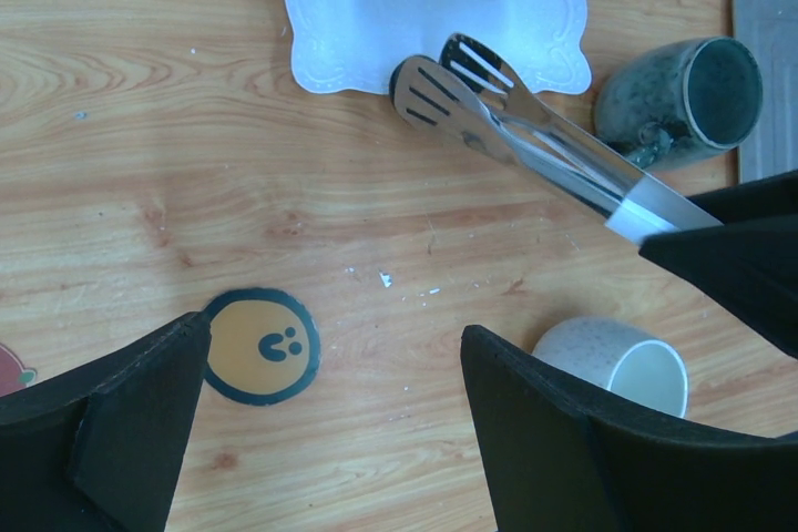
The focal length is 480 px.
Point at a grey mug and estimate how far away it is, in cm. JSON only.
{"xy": [678, 104], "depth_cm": 33.2}
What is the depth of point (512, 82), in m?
0.28
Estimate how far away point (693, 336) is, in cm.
46.0
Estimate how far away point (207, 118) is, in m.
0.32
